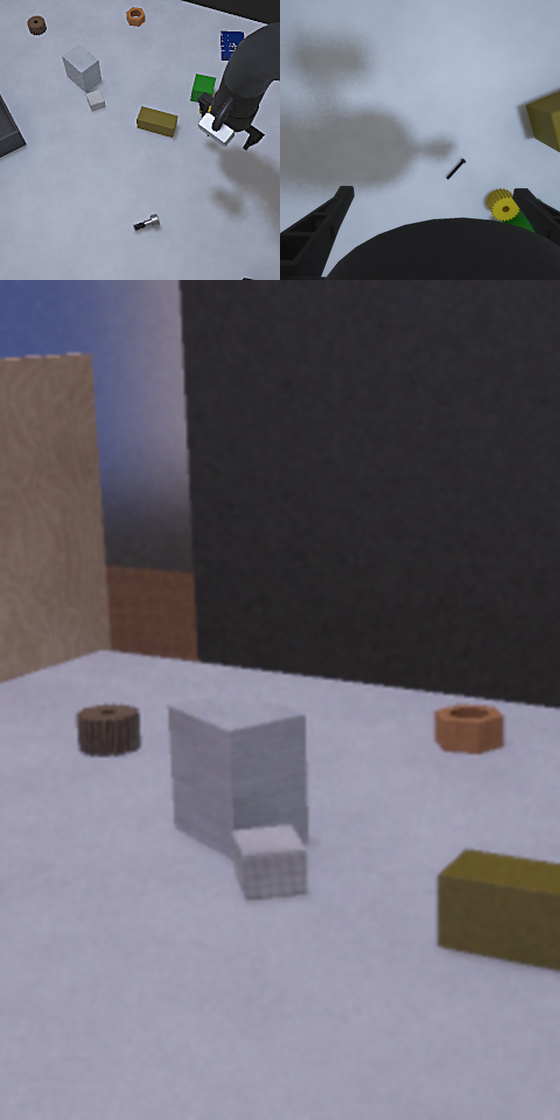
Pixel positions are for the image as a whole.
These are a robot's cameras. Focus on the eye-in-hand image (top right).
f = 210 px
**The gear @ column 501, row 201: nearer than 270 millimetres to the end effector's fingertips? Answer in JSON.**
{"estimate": true}

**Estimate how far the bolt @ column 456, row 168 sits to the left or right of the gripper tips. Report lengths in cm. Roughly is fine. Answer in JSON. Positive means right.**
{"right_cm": 3}

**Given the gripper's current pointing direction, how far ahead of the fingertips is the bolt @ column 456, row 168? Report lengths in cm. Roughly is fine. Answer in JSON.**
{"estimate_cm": 8}

